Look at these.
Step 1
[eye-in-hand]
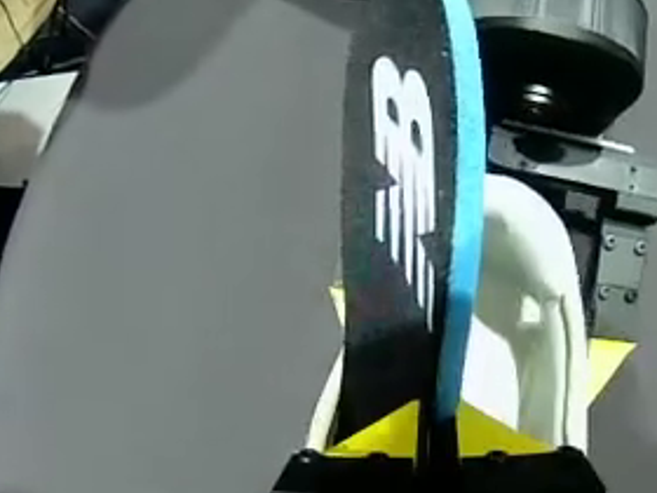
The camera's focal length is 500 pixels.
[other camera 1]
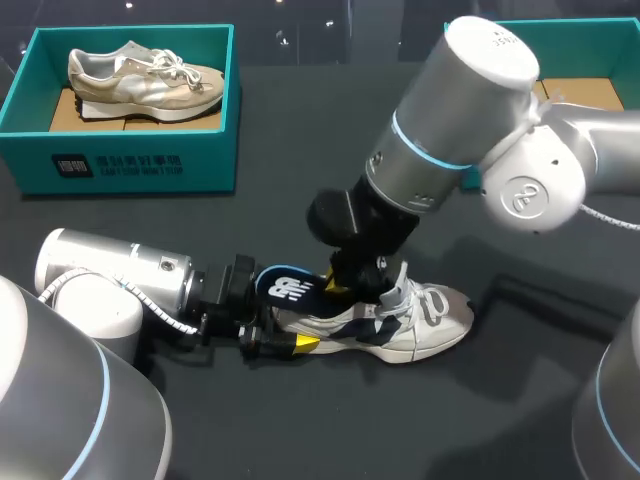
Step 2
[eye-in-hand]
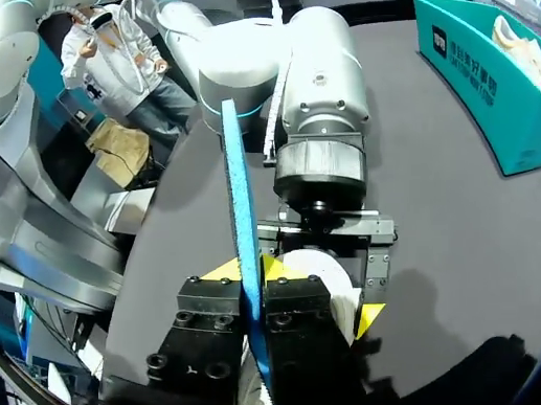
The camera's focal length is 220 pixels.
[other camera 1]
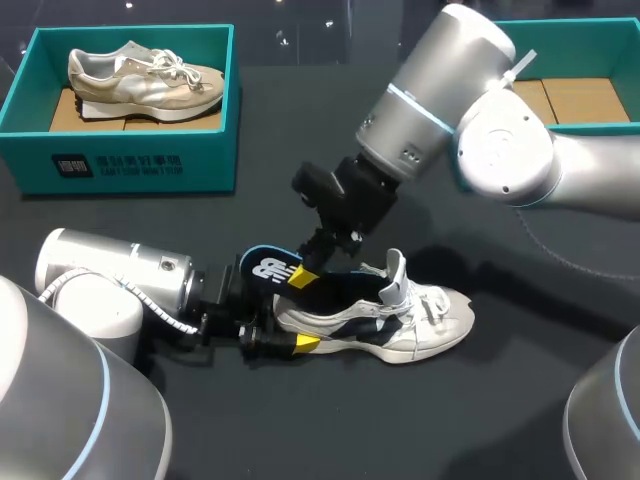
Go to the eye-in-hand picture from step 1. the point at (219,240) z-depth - 27.8 cm
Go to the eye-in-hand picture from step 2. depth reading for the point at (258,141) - 37.8 cm
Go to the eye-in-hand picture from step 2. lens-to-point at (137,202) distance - 80.1 cm
